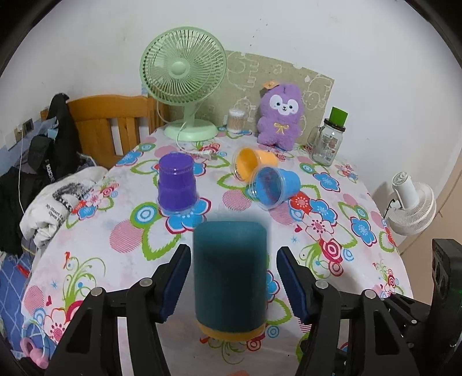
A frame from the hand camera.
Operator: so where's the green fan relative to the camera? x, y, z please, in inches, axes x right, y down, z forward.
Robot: (-4.4, -12.3, 12.0)
